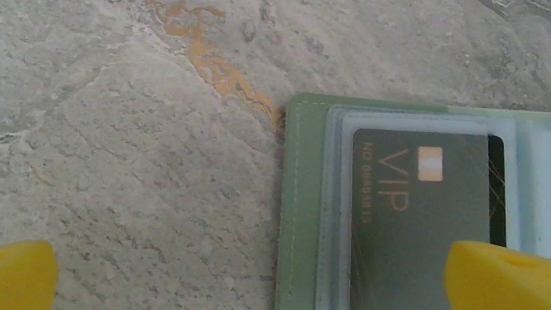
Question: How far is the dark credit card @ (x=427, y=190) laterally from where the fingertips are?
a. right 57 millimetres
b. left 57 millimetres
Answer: a

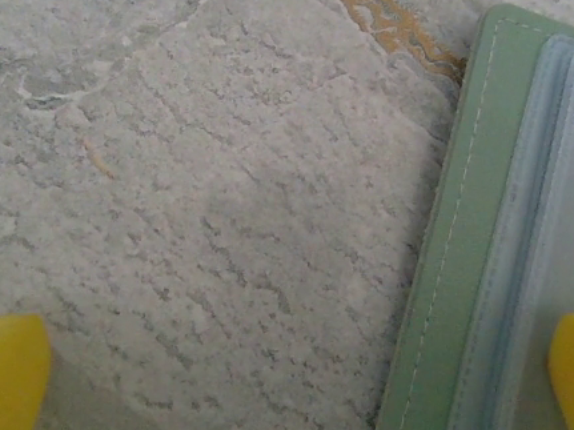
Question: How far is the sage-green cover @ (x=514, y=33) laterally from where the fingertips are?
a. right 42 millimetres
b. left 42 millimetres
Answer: a

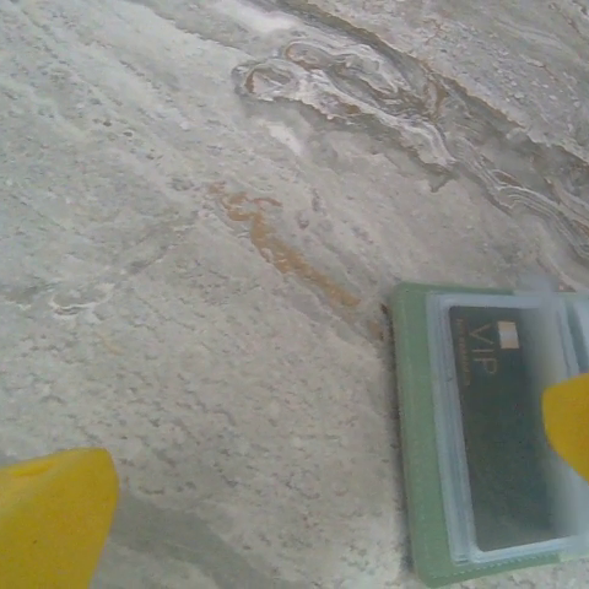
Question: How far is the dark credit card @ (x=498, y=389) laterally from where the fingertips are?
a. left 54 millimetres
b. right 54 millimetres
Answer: b

